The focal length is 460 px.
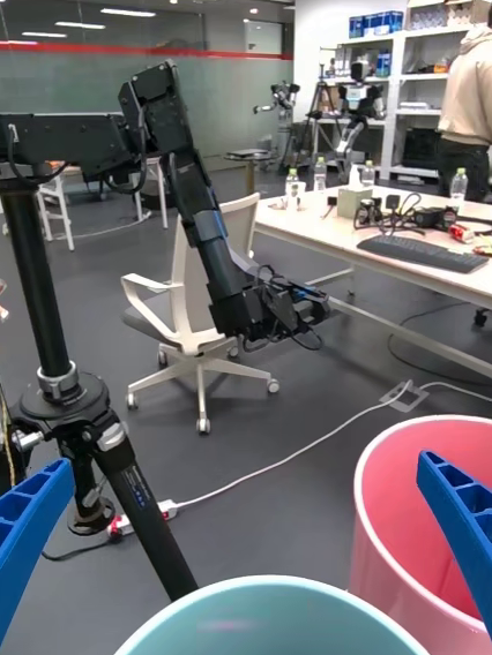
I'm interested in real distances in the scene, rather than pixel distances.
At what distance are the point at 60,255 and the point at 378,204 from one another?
3.280m

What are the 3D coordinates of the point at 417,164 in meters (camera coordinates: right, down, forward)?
(2.506, -2.385, 6.643)

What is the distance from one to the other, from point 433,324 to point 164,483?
1887mm

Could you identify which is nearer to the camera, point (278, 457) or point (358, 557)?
point (358, 557)

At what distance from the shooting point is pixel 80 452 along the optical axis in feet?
1.813

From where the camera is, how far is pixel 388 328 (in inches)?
99.06

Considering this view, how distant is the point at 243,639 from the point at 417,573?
20.8cm

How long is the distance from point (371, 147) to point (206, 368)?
20.291 ft

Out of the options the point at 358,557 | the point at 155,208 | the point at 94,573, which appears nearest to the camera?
the point at 358,557

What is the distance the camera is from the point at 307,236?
1883mm

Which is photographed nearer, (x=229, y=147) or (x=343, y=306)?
(x=343, y=306)

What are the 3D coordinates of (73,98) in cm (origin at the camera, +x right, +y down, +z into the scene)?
(-233.1, -309.5, 618.8)

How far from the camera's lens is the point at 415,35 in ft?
19.637

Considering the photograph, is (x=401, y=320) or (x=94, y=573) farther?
(x=401, y=320)

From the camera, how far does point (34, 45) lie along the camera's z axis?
5.836 metres

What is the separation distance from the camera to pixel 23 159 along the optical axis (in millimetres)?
395

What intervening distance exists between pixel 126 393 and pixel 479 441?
2.071m

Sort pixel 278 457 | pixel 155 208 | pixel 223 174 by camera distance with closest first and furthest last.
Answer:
pixel 278 457
pixel 155 208
pixel 223 174

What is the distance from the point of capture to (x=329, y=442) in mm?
1855

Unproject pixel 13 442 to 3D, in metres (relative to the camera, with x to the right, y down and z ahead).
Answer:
(-0.259, 0.128, 0.501)

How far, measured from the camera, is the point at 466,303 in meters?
2.983

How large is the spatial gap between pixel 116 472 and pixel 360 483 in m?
0.348

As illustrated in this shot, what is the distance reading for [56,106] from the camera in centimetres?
611.7
